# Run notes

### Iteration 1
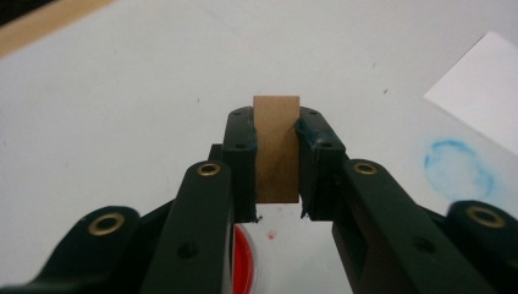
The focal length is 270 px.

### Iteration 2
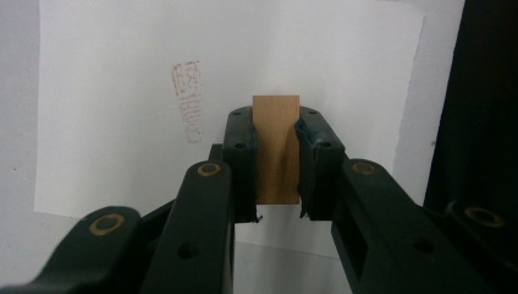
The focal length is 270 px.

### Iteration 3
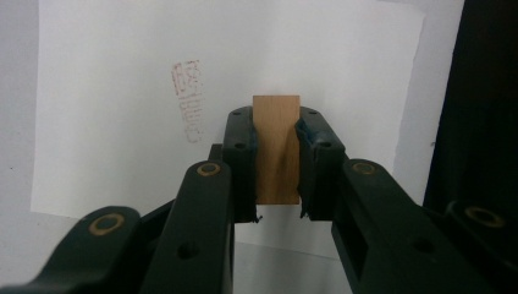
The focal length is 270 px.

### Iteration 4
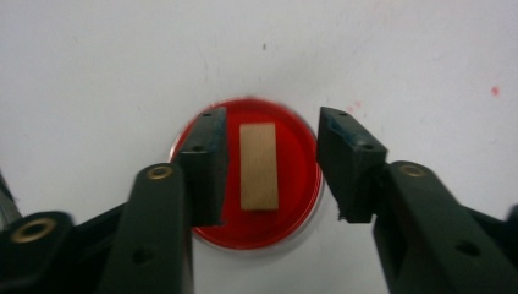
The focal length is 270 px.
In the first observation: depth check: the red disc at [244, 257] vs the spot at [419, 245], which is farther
The red disc at [244, 257].

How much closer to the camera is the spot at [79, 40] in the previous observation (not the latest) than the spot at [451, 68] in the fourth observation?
46 millimetres.

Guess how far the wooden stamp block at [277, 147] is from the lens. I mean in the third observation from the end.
95 millimetres.

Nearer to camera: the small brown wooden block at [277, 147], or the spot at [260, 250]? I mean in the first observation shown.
The small brown wooden block at [277, 147].

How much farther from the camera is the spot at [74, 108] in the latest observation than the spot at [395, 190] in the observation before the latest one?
94 millimetres.

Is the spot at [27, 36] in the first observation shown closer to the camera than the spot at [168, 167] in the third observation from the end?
No.

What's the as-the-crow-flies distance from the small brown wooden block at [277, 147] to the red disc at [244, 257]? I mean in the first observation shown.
94 millimetres.

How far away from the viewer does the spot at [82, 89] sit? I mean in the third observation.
106 millimetres.

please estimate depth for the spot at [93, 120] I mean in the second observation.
108 millimetres.

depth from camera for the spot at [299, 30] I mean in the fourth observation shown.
163 millimetres.

